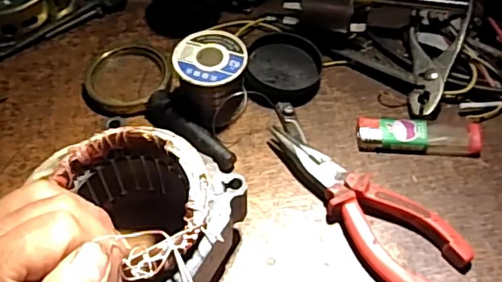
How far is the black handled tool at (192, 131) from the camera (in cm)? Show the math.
Opposite edges: (149, 97), (230, 172)
True size across the view ≈ 7.9 cm
Apparent size = √((230 - 149)² + (172 - 97)²) = 110 px
Focal length ≈ 550 px
Distance = focal length · true size / apparent size = 550 · 7.9 / 110 = 39.5 cm
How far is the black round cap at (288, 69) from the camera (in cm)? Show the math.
Opposite edges: (245, 70), (322, 70)
True size across the view ≈ 5.9 cm
Apparent size = 322 - 245 = 77 px
Distance = focal length · true size / apparent size = 550 · 5.9 / 77 = 42.1 cm
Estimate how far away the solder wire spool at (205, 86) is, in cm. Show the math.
Opposite edges: (209, 29), (209, 130)
True size across the view ≈ 7.3 cm
Apparent size = 130 - 29 = 101 px
Distance = focal length · true size / apparent size = 550 · 7.3 / 101 = 39.8 cm
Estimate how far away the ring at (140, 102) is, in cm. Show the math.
Opposite edges: (83, 81), (171, 81)
True size across the view ≈ 6.9 cm
Apparent size = 171 - 83 = 88 px
Distance = focal length · true size / apparent size = 550 · 6.9 / 88 = 43.1 cm
